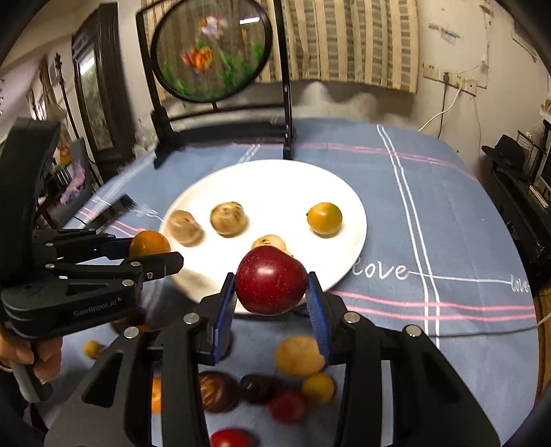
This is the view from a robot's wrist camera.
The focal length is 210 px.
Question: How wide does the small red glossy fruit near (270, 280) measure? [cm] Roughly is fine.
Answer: Around 4 cm, I'd say.

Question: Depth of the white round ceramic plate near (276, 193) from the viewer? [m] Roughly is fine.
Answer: About 0.32 m from the camera.

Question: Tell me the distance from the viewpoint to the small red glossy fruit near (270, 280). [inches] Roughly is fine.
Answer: The depth is 4 in.

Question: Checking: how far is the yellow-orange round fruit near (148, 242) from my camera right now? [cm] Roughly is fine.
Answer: The camera is 14 cm from the yellow-orange round fruit near (148, 242).

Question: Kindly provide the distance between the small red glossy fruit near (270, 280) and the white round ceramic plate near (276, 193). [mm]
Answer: The distance is about 233 mm.

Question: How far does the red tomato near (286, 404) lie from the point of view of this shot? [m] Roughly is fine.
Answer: Around 0.11 m.

